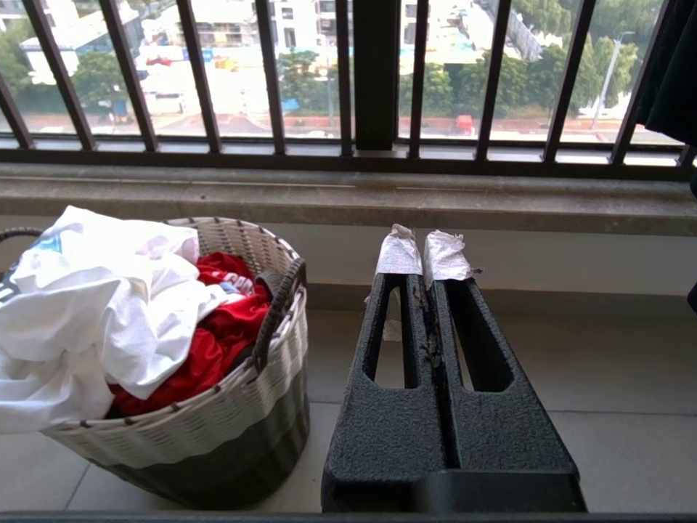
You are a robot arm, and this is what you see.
depth of point (239, 494)
[centimetres]
Answer: 66.4cm
Checking: how far is point (177, 28) from my camera right now? [centimetres]
Answer: 82.2cm
Give an estimate of the distance between point (239, 494) and point (337, 188). [centimetres]
Answer: 53.5cm
For this image, determine the depth of point (655, 378). [centimetres]
Answer: 81.3cm
Report the point-to-point distance between point (536, 85) and point (181, 481). [centimetres]
Answer: 82.4cm
How far off is point (142, 281) from whoever took this picture? [centimetres]
Answer: 48.8cm
Judging from the image, how far is point (655, 378) from point (177, 28)? [centimetres]
Answer: 104.5cm
the depth at point (337, 188)? [centimetres]
Answer: 89.7cm
